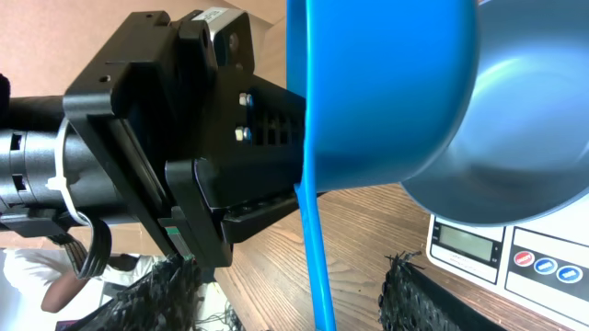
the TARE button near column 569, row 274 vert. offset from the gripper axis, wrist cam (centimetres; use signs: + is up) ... -9.1
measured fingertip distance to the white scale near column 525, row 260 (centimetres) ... 24.1
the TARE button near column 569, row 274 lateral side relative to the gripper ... right
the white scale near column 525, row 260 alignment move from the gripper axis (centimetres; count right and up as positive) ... [18.8, -9.9]
